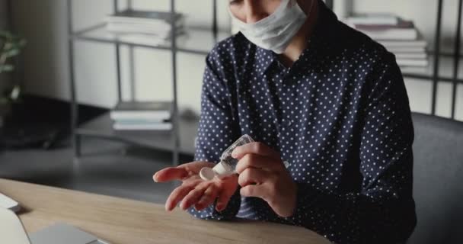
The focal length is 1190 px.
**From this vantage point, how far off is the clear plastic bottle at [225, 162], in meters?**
1.90m

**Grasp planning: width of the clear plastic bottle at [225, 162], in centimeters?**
4cm

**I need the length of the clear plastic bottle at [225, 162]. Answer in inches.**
4in

